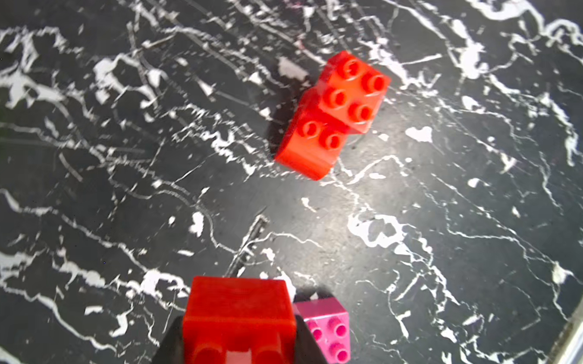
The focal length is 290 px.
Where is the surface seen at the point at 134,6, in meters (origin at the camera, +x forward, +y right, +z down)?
(0.159, -0.096, -0.101)

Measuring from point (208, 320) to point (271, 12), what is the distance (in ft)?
0.570

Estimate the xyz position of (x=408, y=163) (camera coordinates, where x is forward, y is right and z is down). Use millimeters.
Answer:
(222, 79, -12)

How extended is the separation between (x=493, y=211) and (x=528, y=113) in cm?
7.1

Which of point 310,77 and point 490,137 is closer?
point 310,77

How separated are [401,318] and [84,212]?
233 millimetres

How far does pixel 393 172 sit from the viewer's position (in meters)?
0.220

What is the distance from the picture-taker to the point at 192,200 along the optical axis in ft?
0.597

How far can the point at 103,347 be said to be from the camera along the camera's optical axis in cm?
17.6

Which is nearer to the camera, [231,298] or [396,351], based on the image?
[231,298]

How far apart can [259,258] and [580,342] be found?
271mm

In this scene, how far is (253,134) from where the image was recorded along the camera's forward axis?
0.188 m

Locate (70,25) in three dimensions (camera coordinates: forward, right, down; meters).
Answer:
(0.149, -0.132, -0.088)

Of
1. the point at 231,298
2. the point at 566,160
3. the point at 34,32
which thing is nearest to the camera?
the point at 231,298

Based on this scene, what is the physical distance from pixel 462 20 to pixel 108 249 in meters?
0.280

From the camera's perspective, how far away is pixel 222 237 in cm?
19.1

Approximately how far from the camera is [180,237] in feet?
0.599

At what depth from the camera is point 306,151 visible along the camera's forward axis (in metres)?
0.172

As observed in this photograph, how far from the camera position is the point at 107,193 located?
16.6 centimetres

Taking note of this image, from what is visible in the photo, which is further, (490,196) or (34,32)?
(490,196)

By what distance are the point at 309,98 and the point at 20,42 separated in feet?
0.576

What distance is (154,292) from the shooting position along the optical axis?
18.2cm

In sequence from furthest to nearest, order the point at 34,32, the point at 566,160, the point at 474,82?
1. the point at 566,160
2. the point at 474,82
3. the point at 34,32
